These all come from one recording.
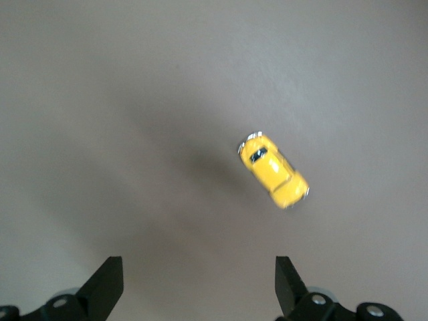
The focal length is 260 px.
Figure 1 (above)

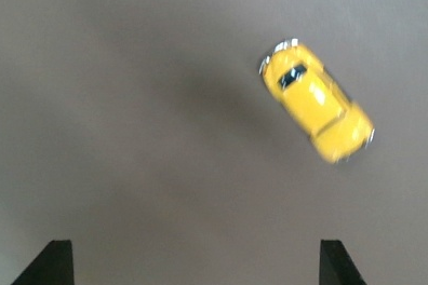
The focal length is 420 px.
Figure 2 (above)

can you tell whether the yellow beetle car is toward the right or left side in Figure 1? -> right
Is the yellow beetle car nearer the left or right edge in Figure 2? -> right
